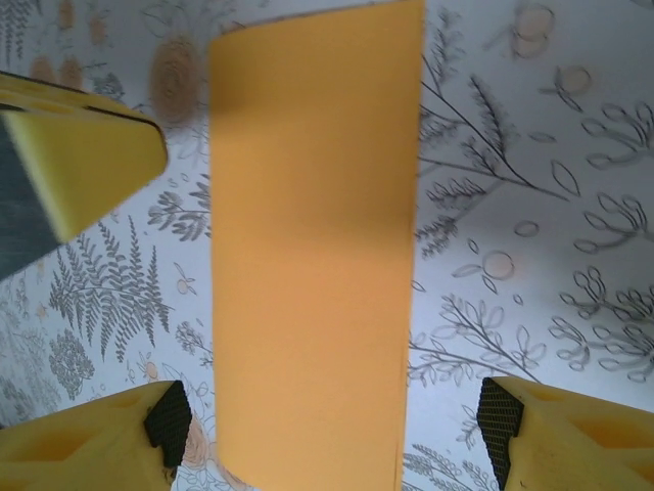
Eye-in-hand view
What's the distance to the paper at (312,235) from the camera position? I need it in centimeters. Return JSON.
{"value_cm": 16.1}
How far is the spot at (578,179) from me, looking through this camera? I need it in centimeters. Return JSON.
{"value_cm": 10.9}
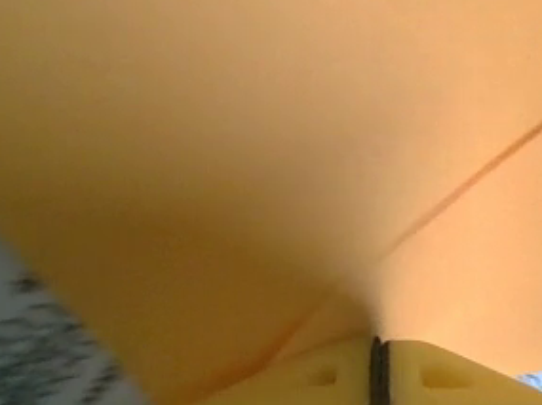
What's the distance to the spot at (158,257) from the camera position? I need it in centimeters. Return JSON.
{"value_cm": 7.4}
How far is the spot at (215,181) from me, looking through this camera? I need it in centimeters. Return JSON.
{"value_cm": 7.4}
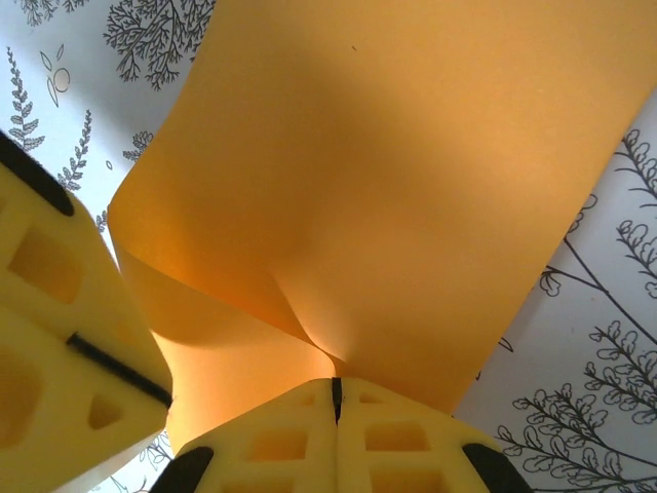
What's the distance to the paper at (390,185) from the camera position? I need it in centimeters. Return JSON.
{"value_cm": 8.8}
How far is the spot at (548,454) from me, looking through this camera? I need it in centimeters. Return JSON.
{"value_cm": 8.0}
